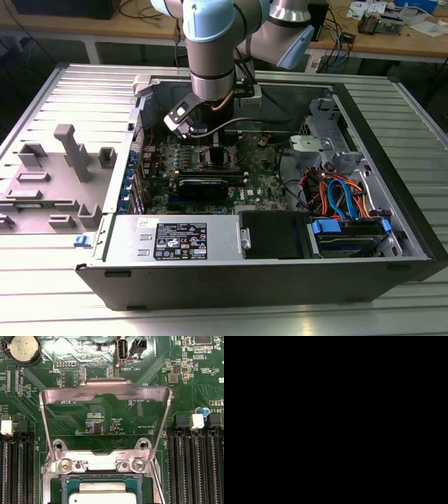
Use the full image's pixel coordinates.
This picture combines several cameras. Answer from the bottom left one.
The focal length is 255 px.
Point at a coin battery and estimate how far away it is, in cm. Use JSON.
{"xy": [23, 346], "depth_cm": 17.0}
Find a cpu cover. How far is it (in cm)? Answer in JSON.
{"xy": [104, 388], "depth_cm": 11.3}
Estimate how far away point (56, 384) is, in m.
0.17
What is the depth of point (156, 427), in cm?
17.1
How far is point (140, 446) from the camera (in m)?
0.17
